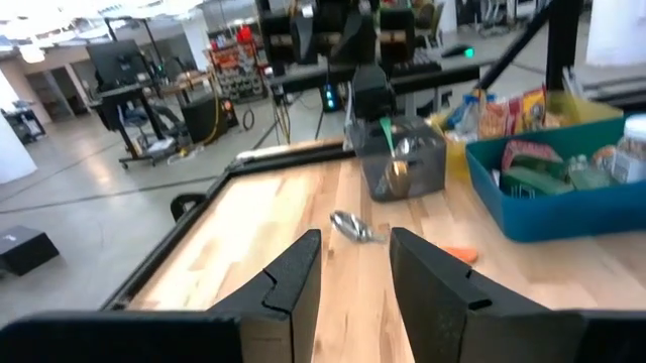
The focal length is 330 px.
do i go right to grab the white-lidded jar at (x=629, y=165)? Yes
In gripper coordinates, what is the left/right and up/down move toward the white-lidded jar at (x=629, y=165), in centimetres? 32.5 cm right / 4.7 cm down
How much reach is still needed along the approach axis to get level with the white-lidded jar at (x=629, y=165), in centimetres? Approximately 24.9 cm
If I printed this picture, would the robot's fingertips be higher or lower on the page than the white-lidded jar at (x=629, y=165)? Lower
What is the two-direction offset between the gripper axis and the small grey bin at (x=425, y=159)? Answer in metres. 0.141 m right / 0.080 m down
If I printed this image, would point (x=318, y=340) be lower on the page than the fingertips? Yes
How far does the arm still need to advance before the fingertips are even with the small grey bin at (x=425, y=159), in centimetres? Approximately 39.0 cm
